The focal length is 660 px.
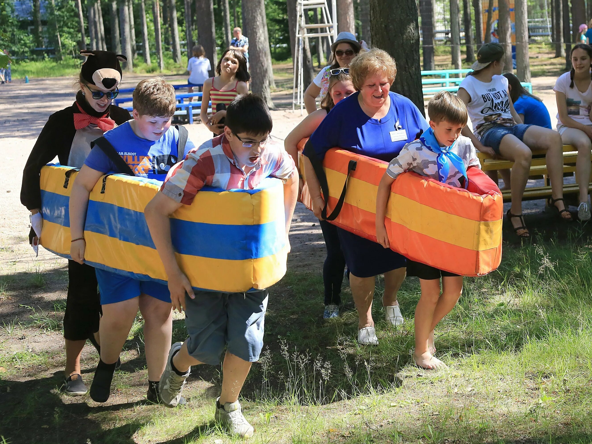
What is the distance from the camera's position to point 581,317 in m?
4.38

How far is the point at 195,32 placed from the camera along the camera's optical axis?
54.4 meters

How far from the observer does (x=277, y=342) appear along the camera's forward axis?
4631 mm

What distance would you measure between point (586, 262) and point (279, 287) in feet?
8.34

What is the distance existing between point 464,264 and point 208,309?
131cm

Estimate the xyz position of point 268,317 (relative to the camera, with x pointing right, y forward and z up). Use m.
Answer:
(-0.21, 5.11, -0.73)

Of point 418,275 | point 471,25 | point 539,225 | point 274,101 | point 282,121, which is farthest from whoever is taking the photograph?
point 471,25

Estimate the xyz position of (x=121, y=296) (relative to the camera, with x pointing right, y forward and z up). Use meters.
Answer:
(-0.91, 3.48, -0.39)

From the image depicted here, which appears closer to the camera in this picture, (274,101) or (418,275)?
(418,275)

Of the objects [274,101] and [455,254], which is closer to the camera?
[455,254]

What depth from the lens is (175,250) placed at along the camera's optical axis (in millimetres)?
3111

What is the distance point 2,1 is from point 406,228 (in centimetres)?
2384

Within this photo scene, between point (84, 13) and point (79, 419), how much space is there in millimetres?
63395

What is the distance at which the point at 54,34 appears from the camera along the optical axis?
181ft

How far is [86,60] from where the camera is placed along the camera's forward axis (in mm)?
3728

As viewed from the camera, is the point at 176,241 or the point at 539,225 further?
the point at 539,225

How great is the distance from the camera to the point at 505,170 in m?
7.23

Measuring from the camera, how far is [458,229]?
3.37m

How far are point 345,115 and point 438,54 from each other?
1527 inches

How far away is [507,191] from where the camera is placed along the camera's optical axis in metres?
6.75

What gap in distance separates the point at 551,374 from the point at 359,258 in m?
1.33

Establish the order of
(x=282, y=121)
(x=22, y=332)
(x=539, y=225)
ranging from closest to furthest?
1. (x=22, y=332)
2. (x=539, y=225)
3. (x=282, y=121)

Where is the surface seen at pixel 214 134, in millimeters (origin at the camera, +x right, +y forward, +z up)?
(-1248, 10091, 1328)
